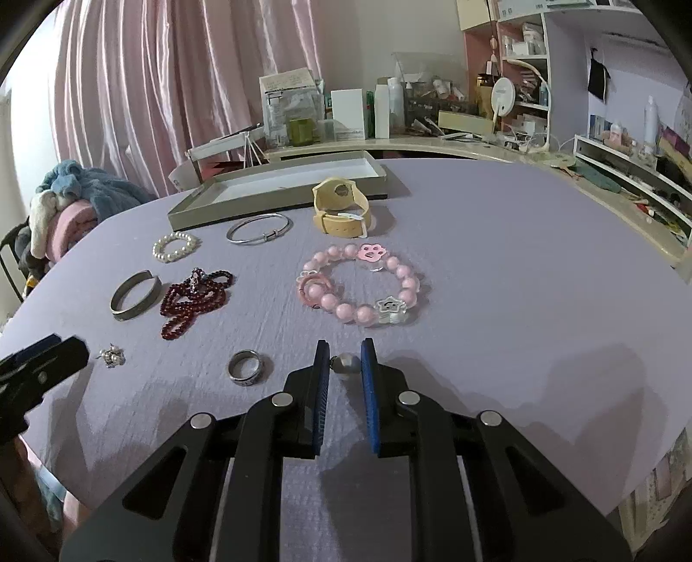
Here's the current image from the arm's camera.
Relative to the camera, the pearl earring located at [347, 364] sits at a depth of 5.1 in.
From the viewpoint of this photo, the surface at [450, 292] is 6.8 in away.
Along the camera's viewing axis, the surface at [437, 385] is 4.7 in out.
Measured from the camera, the surface at [223, 347] is 6.0 in away.
